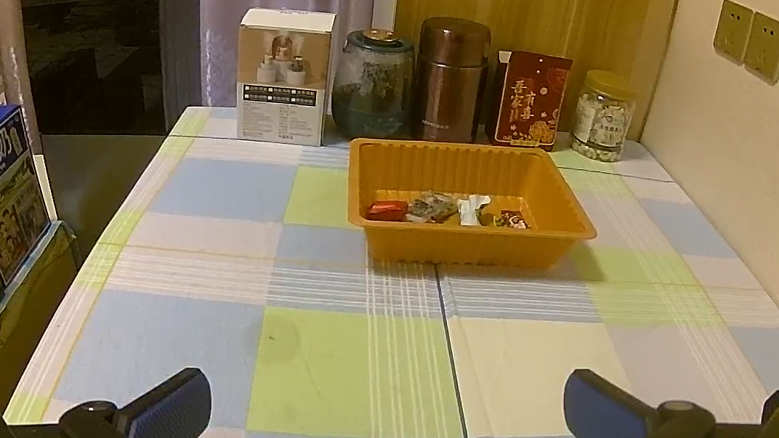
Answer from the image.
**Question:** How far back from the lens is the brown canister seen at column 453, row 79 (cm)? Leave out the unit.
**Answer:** 80.8

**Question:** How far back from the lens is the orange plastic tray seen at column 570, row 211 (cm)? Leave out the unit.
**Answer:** 62.4

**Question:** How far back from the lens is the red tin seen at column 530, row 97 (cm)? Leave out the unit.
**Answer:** 83.3

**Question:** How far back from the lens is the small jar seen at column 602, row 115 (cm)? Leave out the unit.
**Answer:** 85.2

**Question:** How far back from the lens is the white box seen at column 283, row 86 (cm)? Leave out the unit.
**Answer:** 76.6

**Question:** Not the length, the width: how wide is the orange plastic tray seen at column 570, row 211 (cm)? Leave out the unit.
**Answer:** 27.7

